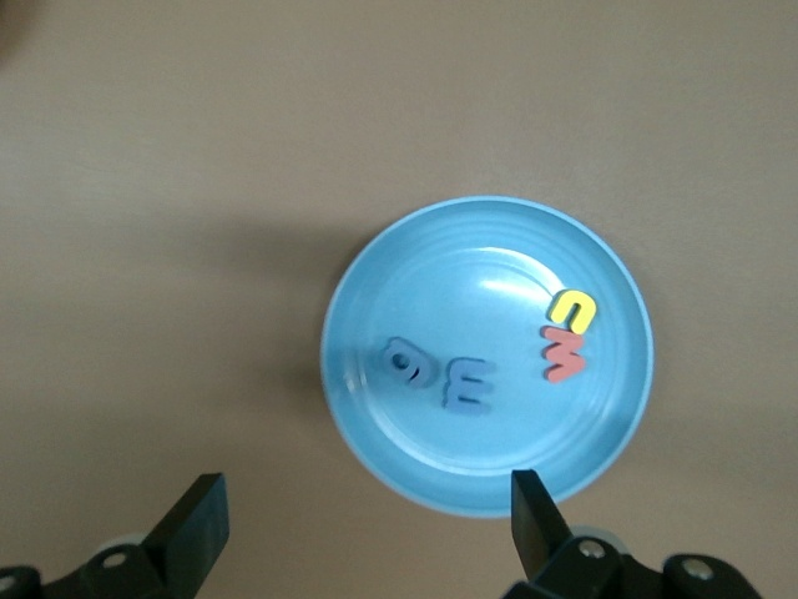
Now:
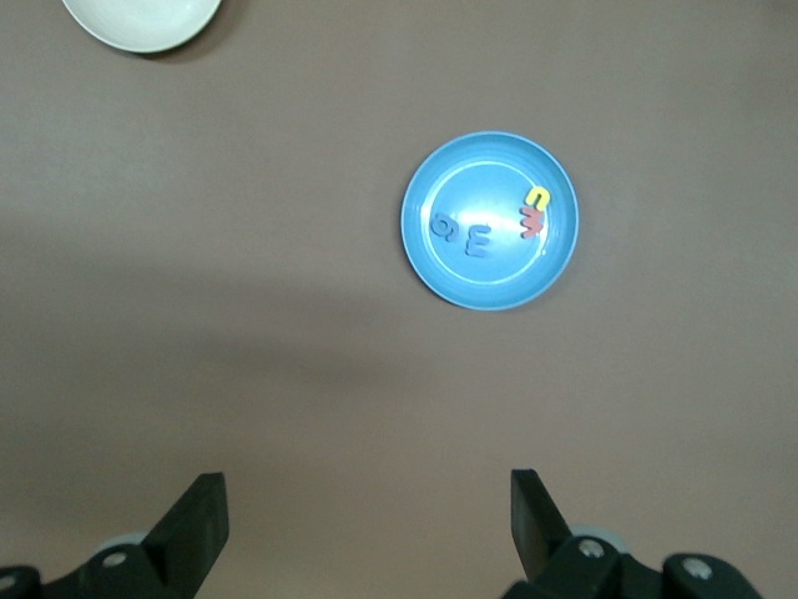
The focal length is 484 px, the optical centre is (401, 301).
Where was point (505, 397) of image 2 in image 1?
out of view
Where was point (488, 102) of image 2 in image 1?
[477, 135]
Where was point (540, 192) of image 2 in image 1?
[578, 300]
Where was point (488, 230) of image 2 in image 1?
[481, 365]
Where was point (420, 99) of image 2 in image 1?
[354, 134]
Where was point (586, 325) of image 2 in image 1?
[665, 527]
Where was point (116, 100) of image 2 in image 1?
out of view
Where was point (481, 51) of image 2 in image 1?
[462, 40]
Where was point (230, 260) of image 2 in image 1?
[57, 413]
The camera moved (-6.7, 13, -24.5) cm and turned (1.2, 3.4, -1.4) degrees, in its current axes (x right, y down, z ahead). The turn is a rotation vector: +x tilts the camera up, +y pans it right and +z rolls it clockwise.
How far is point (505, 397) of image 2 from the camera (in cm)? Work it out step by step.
In image 1: out of view, so can't triangulate
Depth by eye ≈ 57.5 cm
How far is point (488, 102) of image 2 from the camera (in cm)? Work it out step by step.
In image 1: (477, 135)
Lens distortion: small
With the camera's turn undone = (477, 135) rotated by (-1.2, -3.4, 1.4) degrees = (451, 149)
Disparity in y = 149 - 102 = 47 px
Pixels from centre = 149 - 301 = -152 px
Depth = (focal length * move down - pixels from centre * move ahead) / disparity = (484 * 13 - (-152) * (-24.5)) / 47 = (6292 - 3724) / 47 = 2568 / 47 = 54.6 cm
